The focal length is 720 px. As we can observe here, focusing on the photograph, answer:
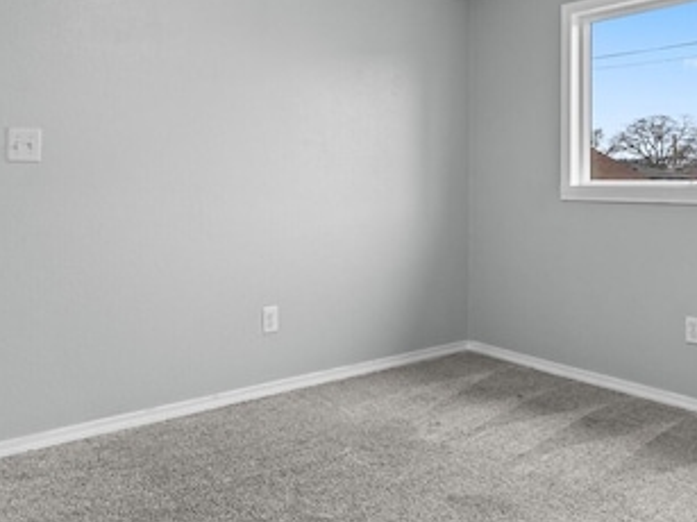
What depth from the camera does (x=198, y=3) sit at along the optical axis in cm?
303

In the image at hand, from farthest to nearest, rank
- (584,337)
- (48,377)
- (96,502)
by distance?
(584,337) → (48,377) → (96,502)

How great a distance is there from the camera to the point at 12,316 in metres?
2.67

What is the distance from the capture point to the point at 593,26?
3547mm

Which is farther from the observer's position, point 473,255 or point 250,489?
point 473,255

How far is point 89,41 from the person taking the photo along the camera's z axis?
2.75 meters

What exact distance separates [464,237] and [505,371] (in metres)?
0.83

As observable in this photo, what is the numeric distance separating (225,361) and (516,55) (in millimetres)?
2224

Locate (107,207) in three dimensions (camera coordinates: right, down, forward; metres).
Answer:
(-0.95, -0.22, 2.86)

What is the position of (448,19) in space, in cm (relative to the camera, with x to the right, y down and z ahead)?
(58, -139, 400)

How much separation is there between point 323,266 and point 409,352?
78 cm

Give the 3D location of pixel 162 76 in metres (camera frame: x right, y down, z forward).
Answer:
(-0.77, -0.77, 2.95)

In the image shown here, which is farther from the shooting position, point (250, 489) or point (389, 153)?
point (389, 153)

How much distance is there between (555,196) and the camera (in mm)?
3699

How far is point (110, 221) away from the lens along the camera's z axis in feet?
9.43

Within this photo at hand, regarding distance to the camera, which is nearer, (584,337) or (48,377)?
(48,377)

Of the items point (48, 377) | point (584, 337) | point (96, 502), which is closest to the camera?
point (96, 502)

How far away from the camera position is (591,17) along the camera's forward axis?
3.51 meters

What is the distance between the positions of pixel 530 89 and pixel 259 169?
1.55 metres

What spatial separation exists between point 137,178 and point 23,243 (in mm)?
500

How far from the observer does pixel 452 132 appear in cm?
409

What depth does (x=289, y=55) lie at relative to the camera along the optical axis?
3355 mm

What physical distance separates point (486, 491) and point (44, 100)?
2089mm
